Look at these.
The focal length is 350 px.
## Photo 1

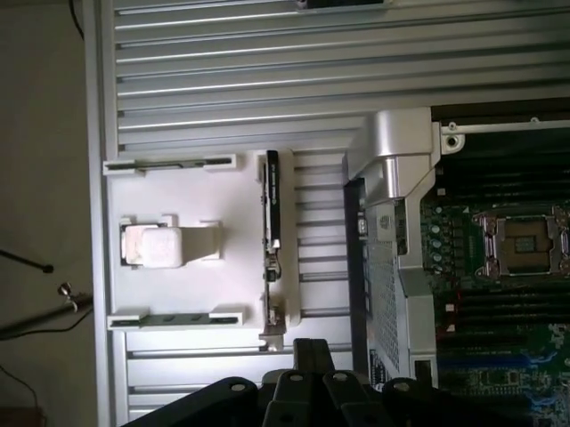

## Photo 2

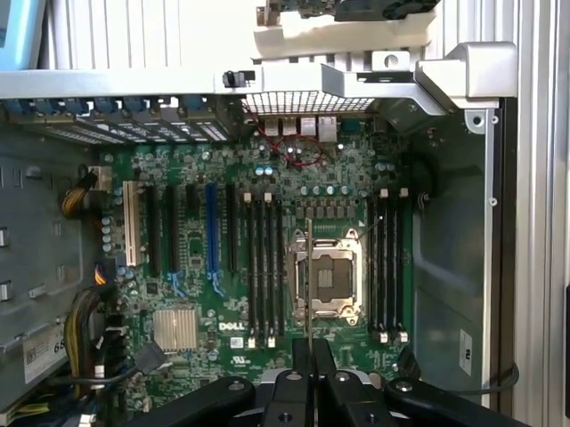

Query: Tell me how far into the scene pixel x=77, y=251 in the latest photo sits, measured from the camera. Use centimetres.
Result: Approximately 33.3 centimeters
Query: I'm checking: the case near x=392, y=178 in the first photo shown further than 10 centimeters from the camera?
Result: Yes
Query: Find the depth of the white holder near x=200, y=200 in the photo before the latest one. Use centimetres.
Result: Approximately 39.2 centimeters
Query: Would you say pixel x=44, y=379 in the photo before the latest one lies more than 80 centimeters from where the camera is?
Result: Yes
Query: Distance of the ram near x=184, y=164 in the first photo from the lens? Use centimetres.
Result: Approximately 37.7 centimeters
